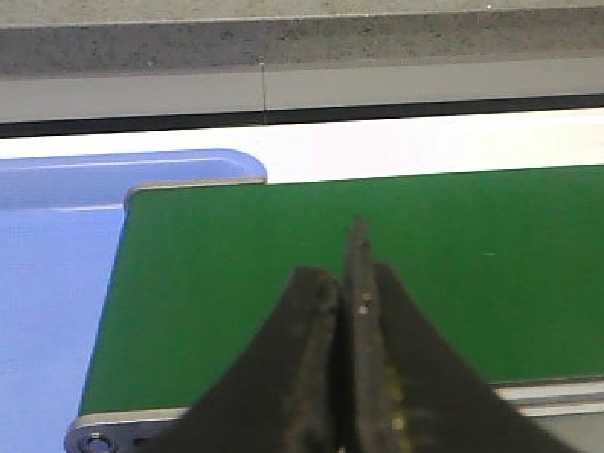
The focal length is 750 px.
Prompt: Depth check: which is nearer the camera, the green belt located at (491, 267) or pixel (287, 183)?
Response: green belt located at (491, 267)

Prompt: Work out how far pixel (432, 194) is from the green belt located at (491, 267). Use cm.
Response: 6.4

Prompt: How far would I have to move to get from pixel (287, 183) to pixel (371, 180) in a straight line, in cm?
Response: 4.9

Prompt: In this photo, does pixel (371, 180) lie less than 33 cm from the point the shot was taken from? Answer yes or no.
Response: no

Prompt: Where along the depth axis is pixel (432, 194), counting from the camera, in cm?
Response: 42.2

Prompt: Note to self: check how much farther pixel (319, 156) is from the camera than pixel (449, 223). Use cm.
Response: 17.4

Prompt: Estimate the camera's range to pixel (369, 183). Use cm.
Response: 43.3

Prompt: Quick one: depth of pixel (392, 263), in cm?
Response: 37.8

